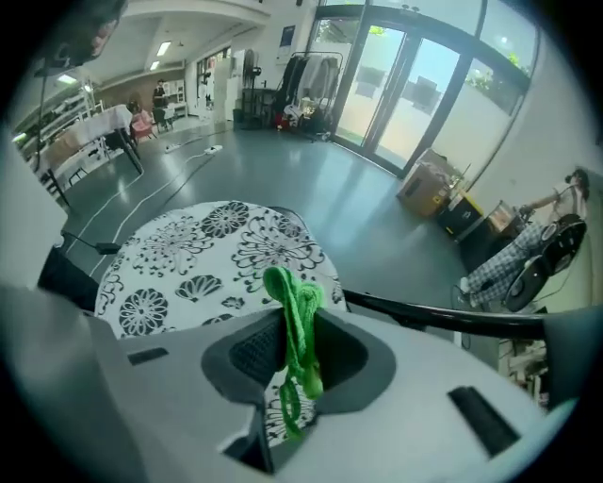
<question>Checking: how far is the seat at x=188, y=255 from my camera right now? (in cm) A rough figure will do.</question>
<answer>19</answer>
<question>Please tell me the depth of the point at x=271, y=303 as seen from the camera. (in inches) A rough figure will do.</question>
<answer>7</answer>
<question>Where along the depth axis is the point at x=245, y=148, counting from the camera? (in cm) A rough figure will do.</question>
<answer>143</answer>
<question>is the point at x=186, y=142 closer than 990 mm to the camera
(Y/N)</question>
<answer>N</answer>
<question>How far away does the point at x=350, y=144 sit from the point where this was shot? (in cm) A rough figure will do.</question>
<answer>213</answer>
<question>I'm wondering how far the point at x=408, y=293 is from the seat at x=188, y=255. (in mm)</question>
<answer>1040</answer>
